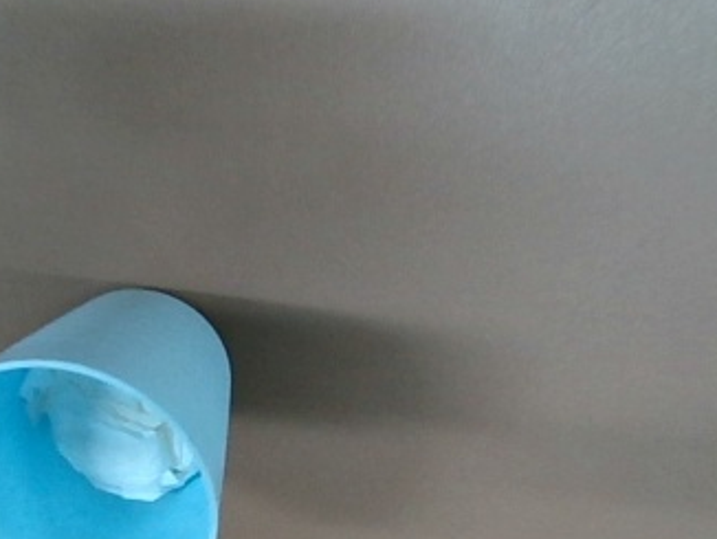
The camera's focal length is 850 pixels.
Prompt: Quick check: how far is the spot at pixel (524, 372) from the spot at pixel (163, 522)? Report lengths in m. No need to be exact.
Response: 0.12

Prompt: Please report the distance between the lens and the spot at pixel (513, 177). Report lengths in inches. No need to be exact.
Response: 10

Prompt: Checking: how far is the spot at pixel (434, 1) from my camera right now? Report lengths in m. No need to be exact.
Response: 0.24

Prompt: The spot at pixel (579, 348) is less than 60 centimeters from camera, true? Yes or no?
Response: yes

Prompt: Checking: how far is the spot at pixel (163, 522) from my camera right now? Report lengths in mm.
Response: 252

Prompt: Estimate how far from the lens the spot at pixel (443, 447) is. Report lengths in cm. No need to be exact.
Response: 29

